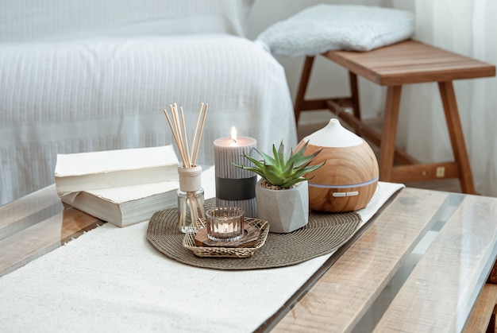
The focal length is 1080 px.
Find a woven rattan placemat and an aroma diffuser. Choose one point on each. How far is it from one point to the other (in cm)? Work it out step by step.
Woven rattan placemat: at (271, 252), depth ~ 164.5 cm
Aroma diffuser: at (340, 170), depth ~ 176.7 cm
Offset in the image plane ~ 17.1 cm
Depth offset = 176.7 - 164.5 = 12.2 cm
Distance = sqrt(offset in the image plane**2 + depth offset**2) = sqrt(17.1**2 + 12.2**2) = 21.0 cm
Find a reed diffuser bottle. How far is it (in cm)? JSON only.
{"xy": [189, 166], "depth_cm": 173.0}
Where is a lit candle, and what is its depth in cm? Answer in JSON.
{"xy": [233, 176], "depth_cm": 175.5}
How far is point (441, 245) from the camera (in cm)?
170.0
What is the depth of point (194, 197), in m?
1.736
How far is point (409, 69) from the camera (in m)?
2.741
